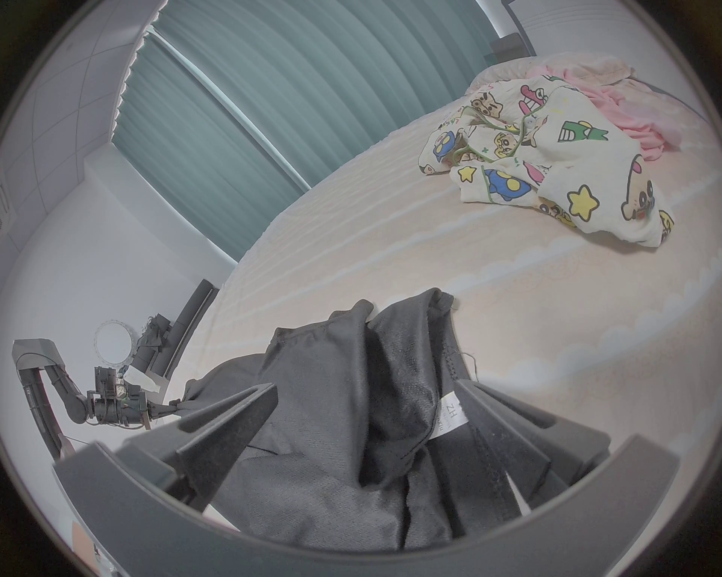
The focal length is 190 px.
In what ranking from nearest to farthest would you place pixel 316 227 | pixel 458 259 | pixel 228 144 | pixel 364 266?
pixel 458 259 < pixel 364 266 < pixel 316 227 < pixel 228 144

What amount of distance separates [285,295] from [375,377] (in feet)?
0.846

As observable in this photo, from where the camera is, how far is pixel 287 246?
548 millimetres

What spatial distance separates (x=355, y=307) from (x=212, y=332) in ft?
2.090

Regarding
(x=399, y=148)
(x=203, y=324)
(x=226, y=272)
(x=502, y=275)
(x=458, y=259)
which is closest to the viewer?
(x=502, y=275)

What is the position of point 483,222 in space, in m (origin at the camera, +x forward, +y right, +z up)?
(0.163, 0.117, 0.063)

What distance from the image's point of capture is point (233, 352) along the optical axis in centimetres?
34.1

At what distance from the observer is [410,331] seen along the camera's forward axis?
0.414 feet

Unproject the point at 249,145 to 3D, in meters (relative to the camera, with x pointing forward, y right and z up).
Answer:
(1.258, -0.931, 1.192)

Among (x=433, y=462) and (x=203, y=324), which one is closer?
(x=433, y=462)

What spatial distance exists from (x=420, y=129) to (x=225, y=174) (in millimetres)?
1804

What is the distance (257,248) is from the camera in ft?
3.192

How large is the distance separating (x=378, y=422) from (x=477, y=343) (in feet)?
0.263

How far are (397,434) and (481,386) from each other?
5.8 cm

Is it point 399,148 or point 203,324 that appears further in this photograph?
point 203,324

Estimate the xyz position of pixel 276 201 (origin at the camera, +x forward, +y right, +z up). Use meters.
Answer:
(1.671, -0.799, 0.825)

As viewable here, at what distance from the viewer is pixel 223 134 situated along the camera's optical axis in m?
1.150

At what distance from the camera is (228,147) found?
49.12 inches

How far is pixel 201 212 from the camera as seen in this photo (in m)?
1.756

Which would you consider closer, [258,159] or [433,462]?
[433,462]

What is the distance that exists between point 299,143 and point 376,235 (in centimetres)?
151.6

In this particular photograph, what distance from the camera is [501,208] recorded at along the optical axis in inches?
6.19

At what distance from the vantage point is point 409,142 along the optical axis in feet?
1.718
